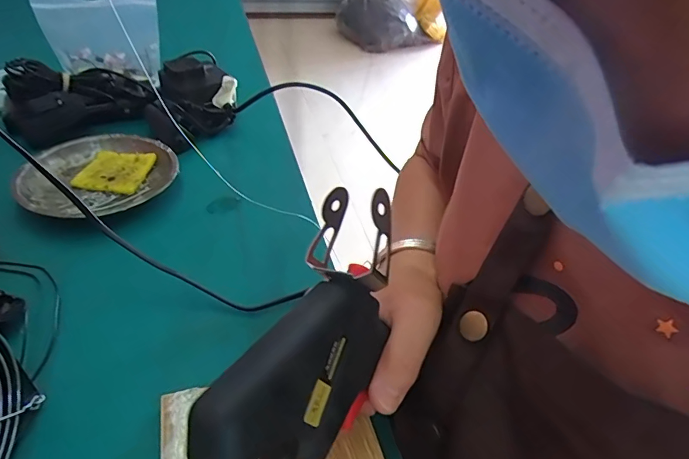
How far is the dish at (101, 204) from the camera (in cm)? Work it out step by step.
Opposite edges: (11, 187), (179, 166)
Physical size ≈ 16.7 cm
Size in the image = sqrt((179 - 11)^2 + (187 - 166)^2) = 169 px
Focal length ≈ 460 px
Depth = focal length * physical size / size in the image = 460 * 16.7 / 169 = 45.5 cm
